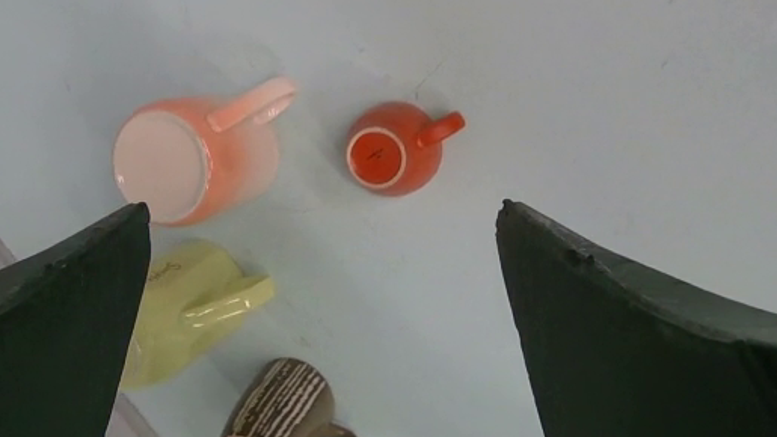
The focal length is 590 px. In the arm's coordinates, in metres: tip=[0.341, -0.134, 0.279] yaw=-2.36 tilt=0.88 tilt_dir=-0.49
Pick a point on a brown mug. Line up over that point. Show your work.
Brown mug: at (279, 427)
Where the gripper would land: (462, 150)
Gap right in the image ≈ -0.112 m
Gap up in the image ≈ -0.182 m
Image right, in the arm's axes = (cos(yaw), sin(yaw)) = (cos(-2.36), sin(-2.36)) = (-0.710, -0.704)
Image up, in the arm's axes = (-sin(yaw), cos(yaw)) = (0.704, -0.710)
Move = gap right × image right + gap up × image up = -0.112 × (-0.710, -0.704) + (-0.182) × (0.704, -0.710) = (-0.049, 0.208) m
Target = tip + move = (0.341, -0.134) + (-0.049, 0.208) = (0.292, 0.074) m
Distance to move = √((-0.049)² + 0.208²) = 0.214 m
Lined up to begin with (within 0.02 m)? 0.214 ≥ 0.02, so no
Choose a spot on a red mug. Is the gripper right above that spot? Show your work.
Red mug: at (394, 148)
Where the gripper would land: (462, 150)
Gap right in the image ≈ -0.034 m
Gap up in the image ≈ 0.004 m
Image right, in the arm's axes = (cos(yaw), sin(yaw)) = (cos(-2.36), sin(-2.36)) = (-0.710, -0.704)
Image up, in the arm's axes = (-sin(yaw), cos(yaw)) = (0.704, -0.710)
Move = gap right × image right + gap up × image up = -0.034 × (-0.710, -0.704) + 0.004 × (0.704, -0.710) = (0.027, 0.021) m
Target = tip + move = (0.341, -0.134) + (0.027, 0.021) = (0.368, -0.113) m
Distance to move = √(0.027² + 0.021²) = 0.034 m
Lined up (within 0.02 m)? 0.034 ≥ 0.02, so no
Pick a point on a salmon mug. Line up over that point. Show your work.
Salmon mug: at (196, 163)
Where the gripper would land: (462, 150)
Gap right in the image ≈ -0.150 m
Gap up in the image ≈ -0.005 m
Image right, in the arm's axes = (cos(yaw), sin(yaw)) = (cos(-2.36), sin(-2.36)) = (-0.710, -0.704)
Image up, in the arm's axes = (-sin(yaw), cos(yaw)) = (0.704, -0.710)
Move = gap right × image right + gap up × image up = -0.150 × (-0.710, -0.704) + (-0.005) × (0.704, -0.710) = (0.103, 0.109) m
Target = tip + move = (0.341, -0.134) + (0.103, 0.109) = (0.444, -0.025) m
Distance to move = √(0.103² + 0.109²) = 0.150 m
Lined up to begin with (within 0.02 m)? 0.150 ≥ 0.02, so no
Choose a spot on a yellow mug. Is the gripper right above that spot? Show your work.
Yellow mug: at (184, 306)
Where the gripper would land: (462, 150)
Gap right in the image ≈ -0.172 m
Gap up in the image ≈ -0.102 m
Image right, in the arm's axes = (cos(yaw), sin(yaw)) = (cos(-2.36), sin(-2.36)) = (-0.710, -0.704)
Image up, in the arm's axes = (-sin(yaw), cos(yaw)) = (0.704, -0.710)
Move = gap right × image right + gap up × image up = -0.172 × (-0.710, -0.704) + (-0.102) × (0.704, -0.710) = (0.050, 0.194) m
Target = tip + move = (0.341, -0.134) + (0.050, 0.194) = (0.391, 0.060) m
Distance to move = √(0.050² + 0.194²) = 0.200 m
Lined up (within 0.02 m)? 0.200 ≥ 0.02, so no
